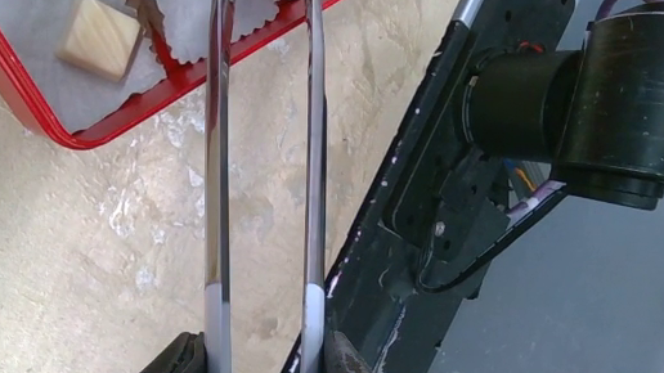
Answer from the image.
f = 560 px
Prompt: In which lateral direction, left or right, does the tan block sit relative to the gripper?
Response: Left.

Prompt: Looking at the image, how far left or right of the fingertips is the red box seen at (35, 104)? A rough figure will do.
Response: Left 0.07 m.

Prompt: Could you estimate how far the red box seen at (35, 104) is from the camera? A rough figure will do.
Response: 0.17 m.

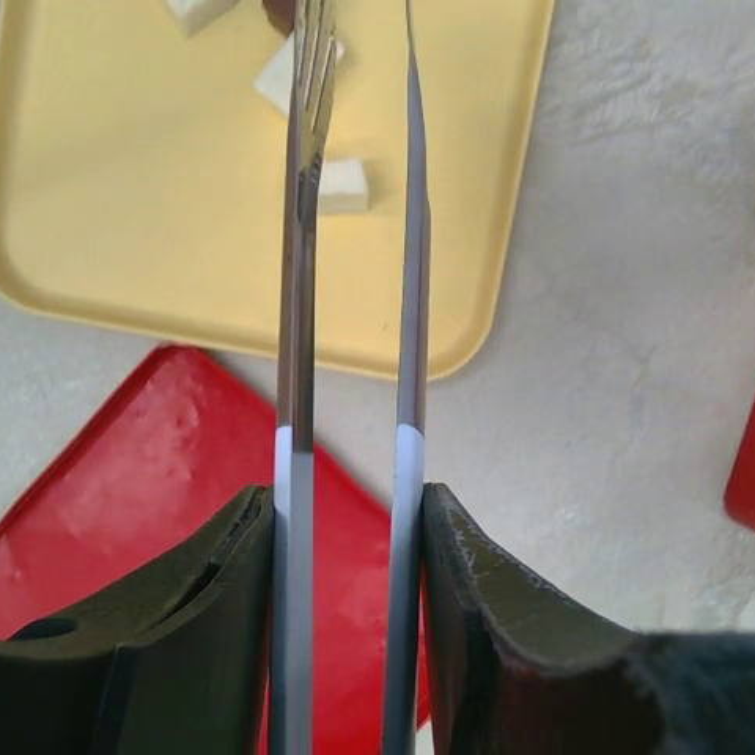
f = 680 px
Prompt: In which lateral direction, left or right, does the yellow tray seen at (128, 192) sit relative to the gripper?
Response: Left.

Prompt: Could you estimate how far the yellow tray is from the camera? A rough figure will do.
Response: 0.29 m.

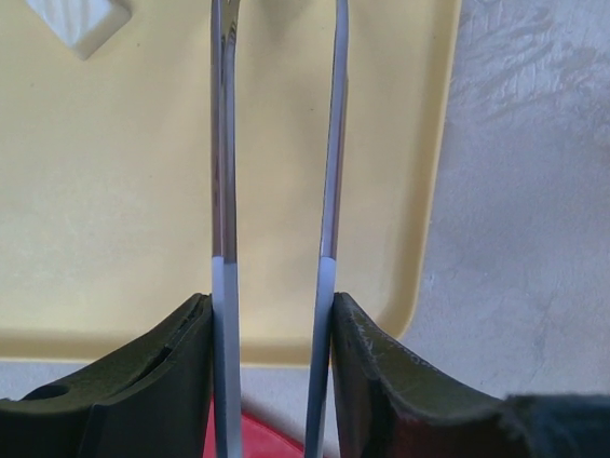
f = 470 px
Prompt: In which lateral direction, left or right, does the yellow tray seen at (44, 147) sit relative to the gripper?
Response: Left.

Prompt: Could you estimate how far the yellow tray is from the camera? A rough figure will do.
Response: 0.19 m.

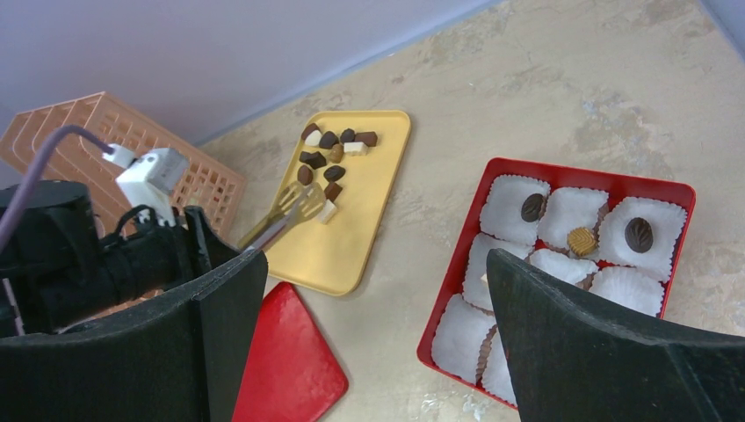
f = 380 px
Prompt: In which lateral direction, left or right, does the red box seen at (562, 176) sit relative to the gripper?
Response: Right.

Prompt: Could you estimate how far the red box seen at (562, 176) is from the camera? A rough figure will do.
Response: 0.43 m.

